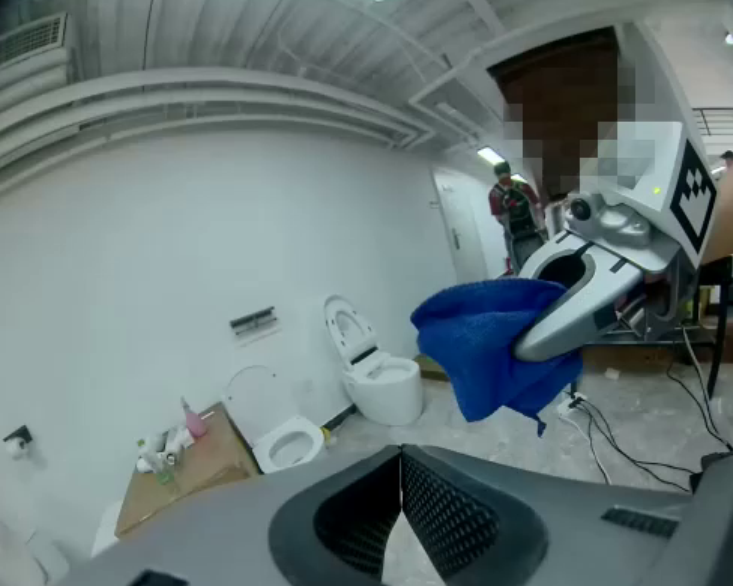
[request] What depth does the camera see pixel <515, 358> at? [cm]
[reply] 13.7 centimetres
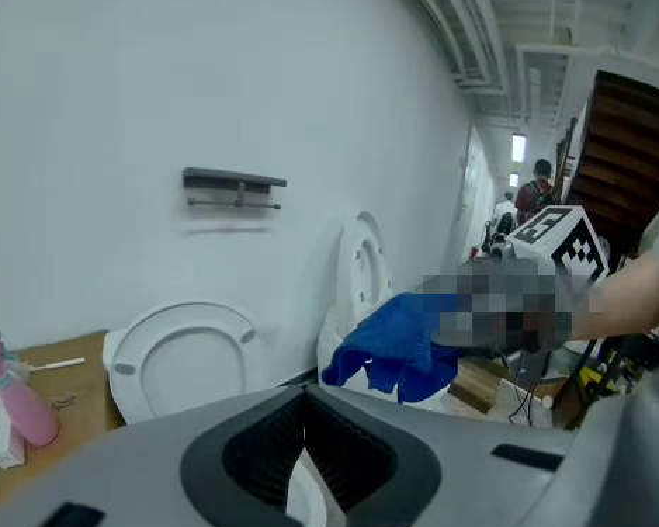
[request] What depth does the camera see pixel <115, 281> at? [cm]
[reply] 41.3 centimetres
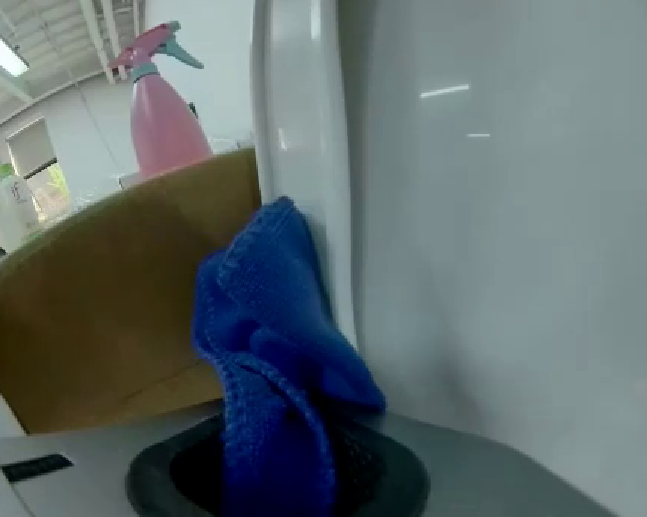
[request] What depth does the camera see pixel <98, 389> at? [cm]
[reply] 9.5 centimetres
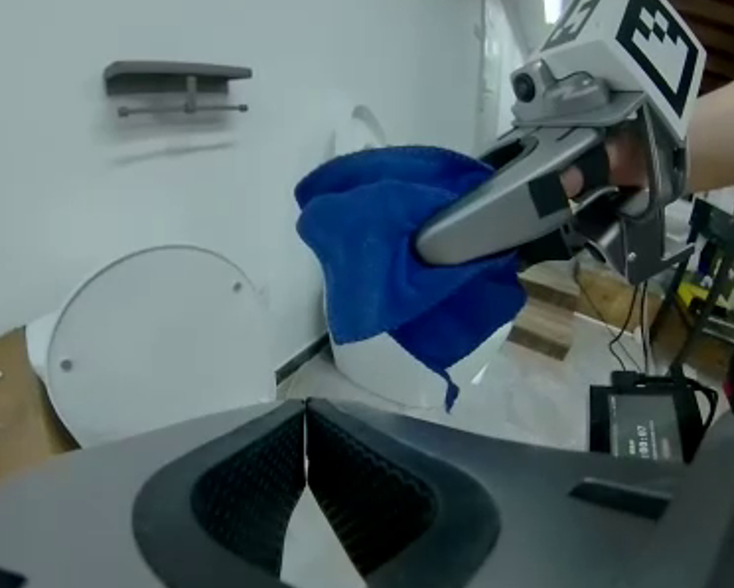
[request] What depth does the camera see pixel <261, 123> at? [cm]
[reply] 67.0 centimetres
